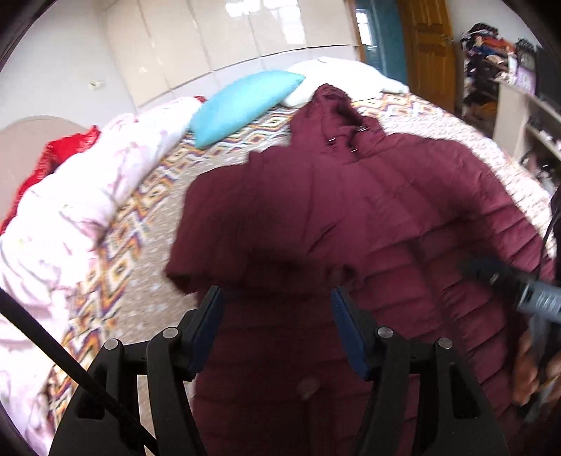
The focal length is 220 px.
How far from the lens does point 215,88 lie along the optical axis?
60.94 inches

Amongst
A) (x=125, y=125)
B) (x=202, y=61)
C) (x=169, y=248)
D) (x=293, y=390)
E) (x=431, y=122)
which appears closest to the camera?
(x=293, y=390)

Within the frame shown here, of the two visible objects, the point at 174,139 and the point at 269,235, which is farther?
the point at 174,139

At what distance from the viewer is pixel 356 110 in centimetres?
40.0

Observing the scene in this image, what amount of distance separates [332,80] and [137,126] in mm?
708

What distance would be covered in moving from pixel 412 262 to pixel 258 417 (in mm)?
211

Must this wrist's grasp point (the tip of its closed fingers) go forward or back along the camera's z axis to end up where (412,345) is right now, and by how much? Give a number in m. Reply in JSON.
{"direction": "back", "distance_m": 0.065}

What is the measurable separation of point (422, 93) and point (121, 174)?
3201mm

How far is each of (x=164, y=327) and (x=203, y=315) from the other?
199mm

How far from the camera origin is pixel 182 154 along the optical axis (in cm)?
67.8

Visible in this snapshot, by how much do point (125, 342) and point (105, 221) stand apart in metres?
0.389

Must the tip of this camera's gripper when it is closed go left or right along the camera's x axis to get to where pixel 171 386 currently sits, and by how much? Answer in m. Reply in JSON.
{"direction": "left", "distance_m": 0.032}

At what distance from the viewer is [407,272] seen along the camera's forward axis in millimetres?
191

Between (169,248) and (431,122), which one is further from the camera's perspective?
(431,122)

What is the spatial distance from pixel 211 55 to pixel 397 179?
1.914m

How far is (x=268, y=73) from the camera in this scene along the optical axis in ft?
1.922

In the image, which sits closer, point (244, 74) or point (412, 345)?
point (412, 345)

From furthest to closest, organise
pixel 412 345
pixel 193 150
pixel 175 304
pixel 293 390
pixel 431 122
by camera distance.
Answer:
pixel 193 150 > pixel 431 122 > pixel 175 304 > pixel 293 390 > pixel 412 345

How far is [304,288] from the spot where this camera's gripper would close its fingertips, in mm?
84

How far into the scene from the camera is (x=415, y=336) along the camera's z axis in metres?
0.148

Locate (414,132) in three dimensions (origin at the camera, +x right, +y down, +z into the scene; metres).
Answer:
(0.333, -0.250, 0.410)

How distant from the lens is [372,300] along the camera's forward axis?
0.184m

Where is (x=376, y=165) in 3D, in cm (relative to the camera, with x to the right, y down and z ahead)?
(15.8, -11.1, 31.3)

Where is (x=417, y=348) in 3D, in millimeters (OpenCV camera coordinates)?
(56, 46, 64)

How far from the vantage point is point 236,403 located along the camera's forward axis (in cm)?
14.1

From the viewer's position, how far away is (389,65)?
2.020 m

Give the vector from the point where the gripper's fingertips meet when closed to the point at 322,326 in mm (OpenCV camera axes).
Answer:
(40, 50, 51)
